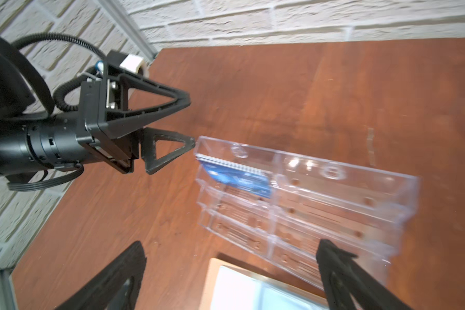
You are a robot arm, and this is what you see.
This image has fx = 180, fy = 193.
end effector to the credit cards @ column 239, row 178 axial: 0.12 m
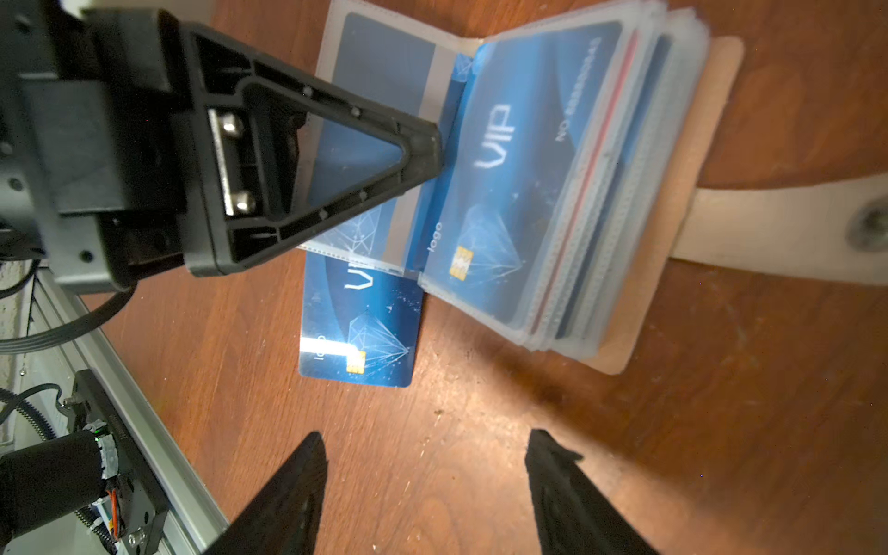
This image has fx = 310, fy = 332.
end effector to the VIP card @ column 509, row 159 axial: 0.04 m
